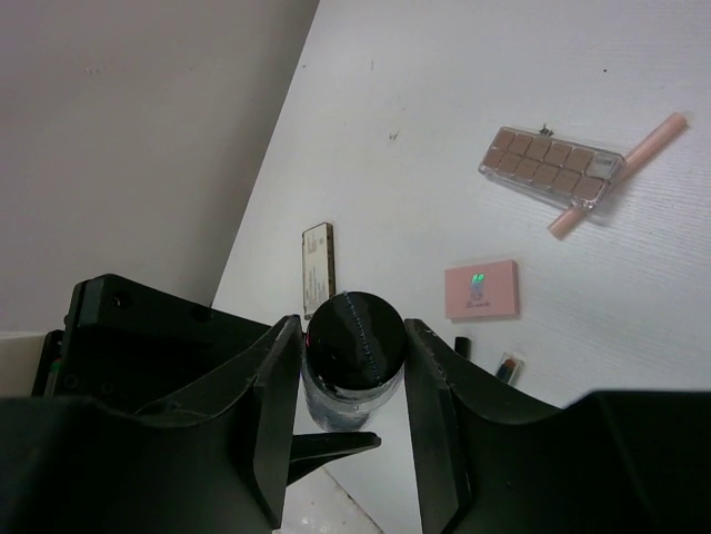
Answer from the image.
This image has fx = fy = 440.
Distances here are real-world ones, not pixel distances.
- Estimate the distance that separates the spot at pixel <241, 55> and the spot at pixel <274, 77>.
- Approximately 7.2 centimeters
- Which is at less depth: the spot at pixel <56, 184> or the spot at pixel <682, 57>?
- The spot at pixel <682, 57>
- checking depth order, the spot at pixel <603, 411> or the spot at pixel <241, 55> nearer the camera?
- The spot at pixel <603, 411>
